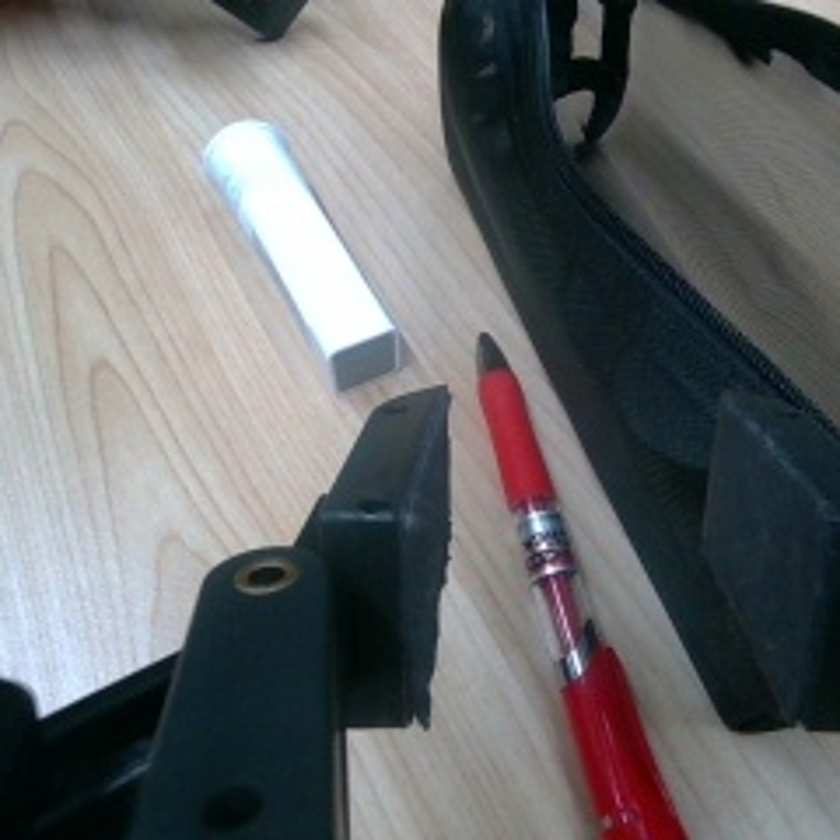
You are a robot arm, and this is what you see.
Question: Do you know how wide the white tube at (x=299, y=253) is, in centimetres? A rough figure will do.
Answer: 2

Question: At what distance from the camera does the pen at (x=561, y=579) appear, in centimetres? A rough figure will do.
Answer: 17

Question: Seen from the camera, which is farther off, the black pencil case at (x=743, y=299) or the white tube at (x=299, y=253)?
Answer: black pencil case

